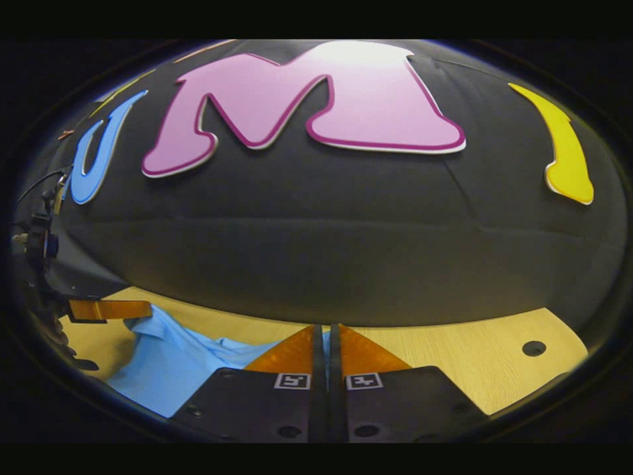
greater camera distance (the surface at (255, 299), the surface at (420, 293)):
the surface at (255, 299)
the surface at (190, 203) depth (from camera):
9.2 inches
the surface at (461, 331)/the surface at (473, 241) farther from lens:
the surface at (461, 331)
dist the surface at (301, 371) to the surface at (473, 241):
10.1 inches
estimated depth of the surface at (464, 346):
8.4 inches
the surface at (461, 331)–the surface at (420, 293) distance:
6.6 inches
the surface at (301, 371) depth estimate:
2.8 inches
